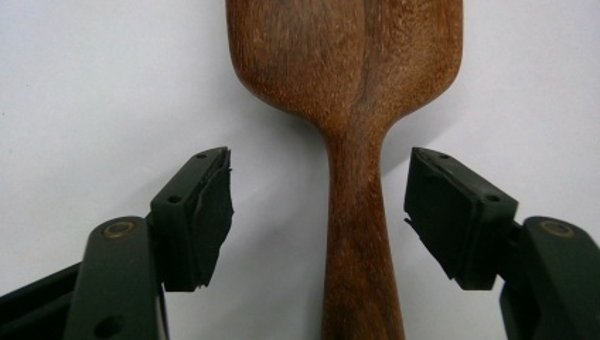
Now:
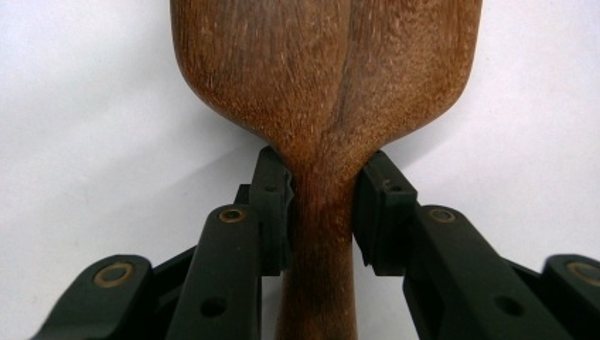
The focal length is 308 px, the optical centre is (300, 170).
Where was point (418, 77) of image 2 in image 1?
[421, 60]
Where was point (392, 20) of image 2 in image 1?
[396, 20]
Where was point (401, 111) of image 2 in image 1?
[410, 87]
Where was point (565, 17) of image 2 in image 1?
[540, 22]
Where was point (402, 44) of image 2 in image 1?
[406, 36]
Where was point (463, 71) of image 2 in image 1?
[456, 55]
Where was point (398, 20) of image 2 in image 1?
[400, 19]
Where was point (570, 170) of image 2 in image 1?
[568, 147]
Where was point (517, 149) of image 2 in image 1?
[515, 130]
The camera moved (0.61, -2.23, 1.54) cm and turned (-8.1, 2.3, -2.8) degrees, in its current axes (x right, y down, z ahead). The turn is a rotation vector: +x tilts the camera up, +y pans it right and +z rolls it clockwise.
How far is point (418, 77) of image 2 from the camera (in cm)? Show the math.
Match in image 1: (421, 60)
Lens distortion: small
Corrected for the turn = (421, 60) rotated by (8.1, -2.3, 2.8) degrees = (420, 16)
Shift in y = 16 − 77 = -61 px
Pixels from centre = 16 − 170 = -154 px
Depth = (focal length × move down − pixels from centre × move ahead) / shift = (308 × (-2.23) − (-154) × 1.54) / (-61) = (-686.84 − (-237.16)) / (-61) = -449.68 / (-61) = 7.4 cm
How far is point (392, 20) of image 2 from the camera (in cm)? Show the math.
Match in image 1: (396, 20)
Lens distortion: small
Corrected for the turn = (396, 20) rotated by (8.1, -2.3, 2.8) degrees = (399, -31)
Shift in y = -31 − 20 = -51 px
Pixels from centre = -31 − 170 = -201 px
Depth = (focal length × move down − pixels from centre × move ahead) / shift = (308 × (-2.23) − (-201) × 1.54) / (-51) = (-686.84 − (-309.54)) / (-51) = -377.3 / (-51) = 7.4 cm
